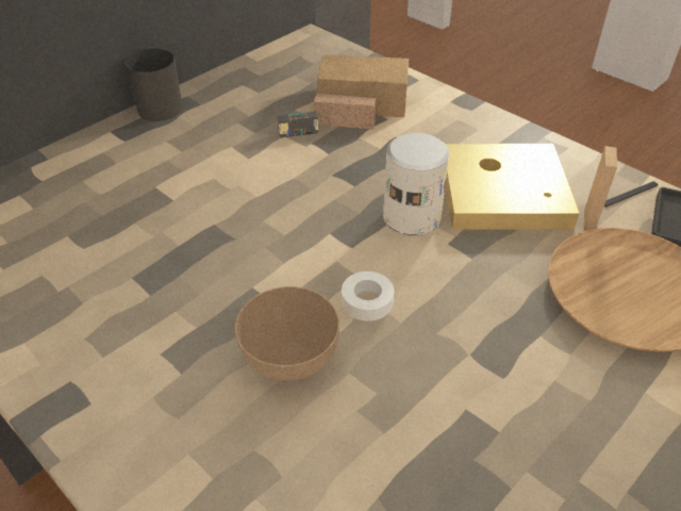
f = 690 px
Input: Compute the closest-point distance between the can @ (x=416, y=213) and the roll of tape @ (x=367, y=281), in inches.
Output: 3.5 in
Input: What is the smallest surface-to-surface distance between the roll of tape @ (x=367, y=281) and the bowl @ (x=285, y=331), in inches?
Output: 1.6 in
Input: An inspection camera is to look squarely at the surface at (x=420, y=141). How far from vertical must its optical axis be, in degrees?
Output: 0°
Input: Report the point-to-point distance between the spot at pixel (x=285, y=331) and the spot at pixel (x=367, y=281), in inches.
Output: 4.5 in
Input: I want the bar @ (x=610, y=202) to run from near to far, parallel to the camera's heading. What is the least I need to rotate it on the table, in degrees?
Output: 62°
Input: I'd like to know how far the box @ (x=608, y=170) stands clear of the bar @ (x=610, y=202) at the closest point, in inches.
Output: 0.7 in
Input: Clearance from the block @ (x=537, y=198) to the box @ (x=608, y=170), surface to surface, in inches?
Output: 0.4 in
